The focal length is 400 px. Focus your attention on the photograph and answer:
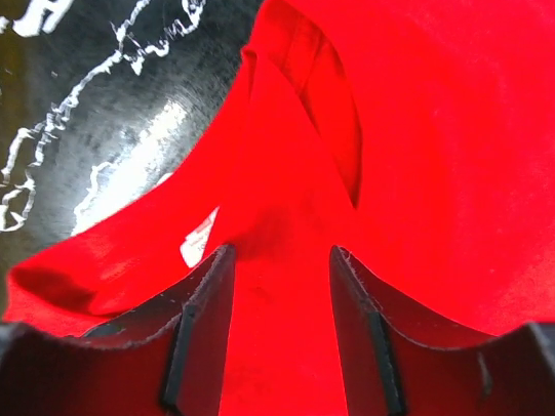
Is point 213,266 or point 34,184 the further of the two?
point 34,184

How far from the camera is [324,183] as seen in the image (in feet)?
0.523

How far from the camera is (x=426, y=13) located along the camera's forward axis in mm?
152

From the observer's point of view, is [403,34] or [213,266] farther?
[403,34]

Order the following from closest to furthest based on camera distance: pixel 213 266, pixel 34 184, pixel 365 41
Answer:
pixel 213 266
pixel 365 41
pixel 34 184

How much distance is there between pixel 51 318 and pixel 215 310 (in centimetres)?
9.0

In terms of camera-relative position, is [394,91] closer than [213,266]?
No

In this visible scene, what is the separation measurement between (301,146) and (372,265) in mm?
59

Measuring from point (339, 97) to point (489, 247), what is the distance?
9.2cm

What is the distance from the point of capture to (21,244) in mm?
177

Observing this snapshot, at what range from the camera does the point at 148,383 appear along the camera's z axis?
0.059 m

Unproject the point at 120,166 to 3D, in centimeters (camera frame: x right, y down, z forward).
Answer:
(-6.7, -1.8, 17.1)

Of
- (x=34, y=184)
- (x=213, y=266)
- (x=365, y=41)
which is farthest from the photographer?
(x=34, y=184)

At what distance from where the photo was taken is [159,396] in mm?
65

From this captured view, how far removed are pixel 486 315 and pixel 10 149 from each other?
220mm

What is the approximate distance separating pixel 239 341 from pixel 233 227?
4.8 cm

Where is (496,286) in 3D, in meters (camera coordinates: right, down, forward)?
(0.097, 0.035, 0.175)

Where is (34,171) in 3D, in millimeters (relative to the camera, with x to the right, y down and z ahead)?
(-104, -16, 172)

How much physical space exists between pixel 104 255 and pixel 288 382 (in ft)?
0.310

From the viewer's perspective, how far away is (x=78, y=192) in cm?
17.3

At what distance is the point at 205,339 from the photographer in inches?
3.86

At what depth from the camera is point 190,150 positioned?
0.170 m

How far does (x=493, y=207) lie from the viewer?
16.9 cm
